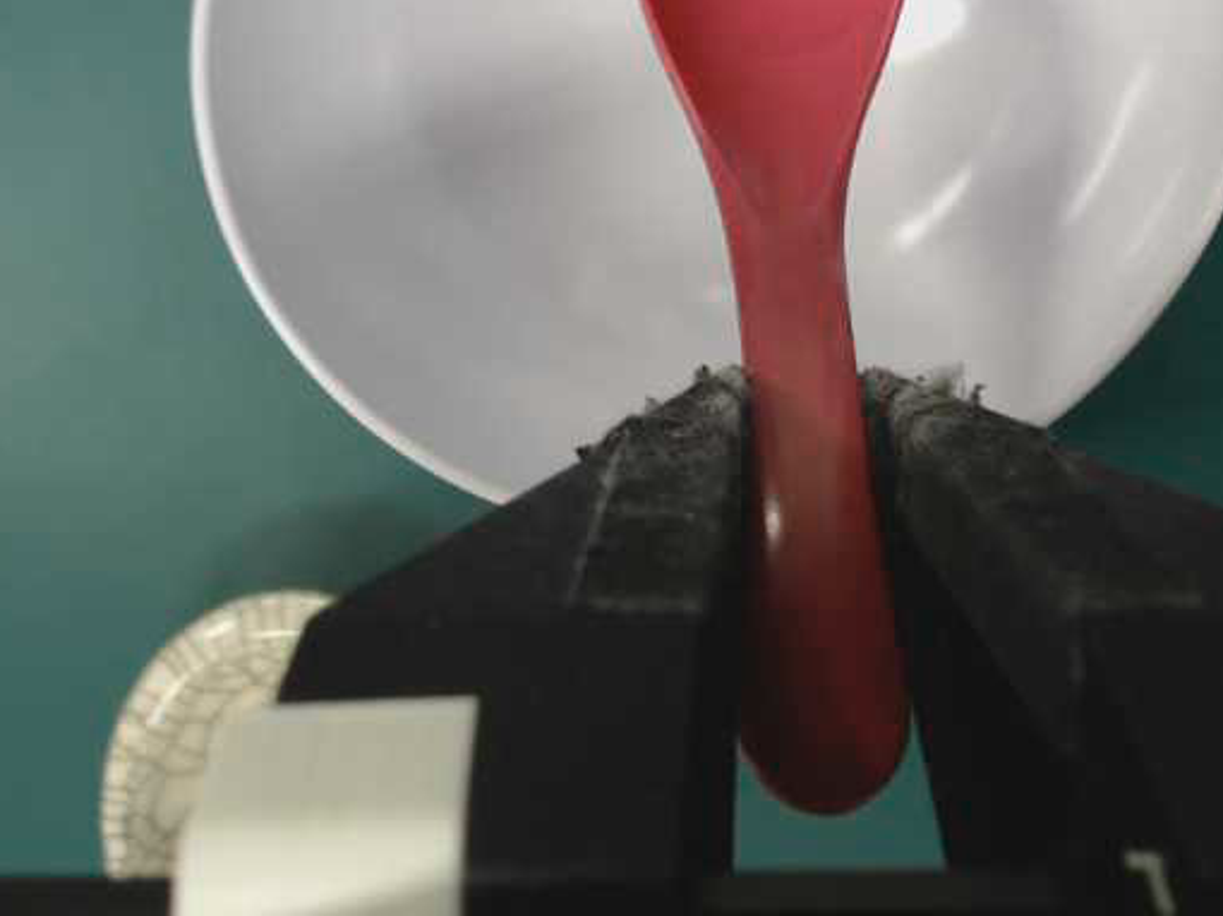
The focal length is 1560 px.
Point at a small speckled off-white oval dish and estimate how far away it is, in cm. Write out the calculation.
Position in the image: (219, 670)
Opposite edges: (105, 859), (262, 592)
Apparent span = √((262 - 105)² + (859 - 592)²) = 310 px
Actual span ≈ 4.8 cm
Distance from the camera = focal length · actual span / apparent span = 1560 · 4.8 / 310 = 24.2 cm
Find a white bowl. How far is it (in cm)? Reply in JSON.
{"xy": [454, 166], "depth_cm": 26.1}
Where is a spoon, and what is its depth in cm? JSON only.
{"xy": [768, 51], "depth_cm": 16.5}
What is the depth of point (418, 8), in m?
0.260
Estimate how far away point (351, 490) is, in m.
0.281
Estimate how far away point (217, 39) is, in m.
0.228
